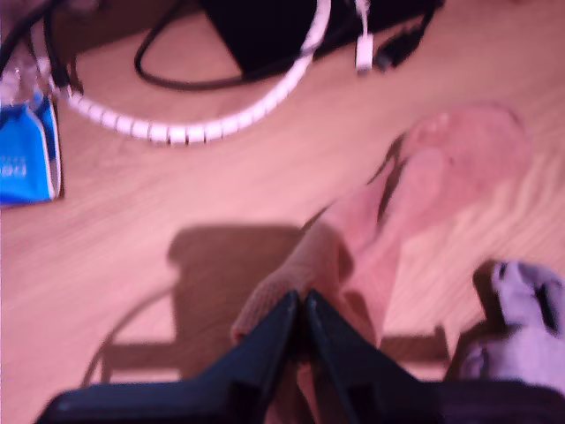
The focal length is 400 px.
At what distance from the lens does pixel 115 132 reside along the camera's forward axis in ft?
0.93

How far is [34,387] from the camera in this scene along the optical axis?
21.5 centimetres

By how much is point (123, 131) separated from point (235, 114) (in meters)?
0.08

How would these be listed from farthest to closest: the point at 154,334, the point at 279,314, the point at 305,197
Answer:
1. the point at 305,197
2. the point at 154,334
3. the point at 279,314

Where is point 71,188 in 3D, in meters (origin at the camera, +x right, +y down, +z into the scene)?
(-0.142, -0.019, 0.264)

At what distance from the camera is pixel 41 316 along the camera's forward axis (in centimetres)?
23.0

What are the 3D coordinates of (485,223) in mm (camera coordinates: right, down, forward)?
(126, 4, 256)

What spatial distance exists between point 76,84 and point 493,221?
310 millimetres

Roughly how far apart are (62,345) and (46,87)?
0.587ft

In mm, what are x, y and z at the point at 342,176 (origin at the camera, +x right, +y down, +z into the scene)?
(37, -27, 270)

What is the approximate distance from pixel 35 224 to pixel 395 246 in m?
0.22

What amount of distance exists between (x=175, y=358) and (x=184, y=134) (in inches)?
5.57

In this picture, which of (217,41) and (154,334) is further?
(217,41)

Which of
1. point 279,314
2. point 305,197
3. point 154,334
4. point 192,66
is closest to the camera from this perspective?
point 279,314

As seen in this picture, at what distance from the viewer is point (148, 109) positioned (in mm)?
291

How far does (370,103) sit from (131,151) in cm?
17.4

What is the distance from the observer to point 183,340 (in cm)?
22.6

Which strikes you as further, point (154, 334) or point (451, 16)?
point (451, 16)

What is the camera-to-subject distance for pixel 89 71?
0.999 feet

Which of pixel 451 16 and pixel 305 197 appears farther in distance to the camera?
pixel 451 16

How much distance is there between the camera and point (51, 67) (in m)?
0.28

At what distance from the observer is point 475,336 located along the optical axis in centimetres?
22.7

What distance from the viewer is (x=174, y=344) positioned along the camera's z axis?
225mm
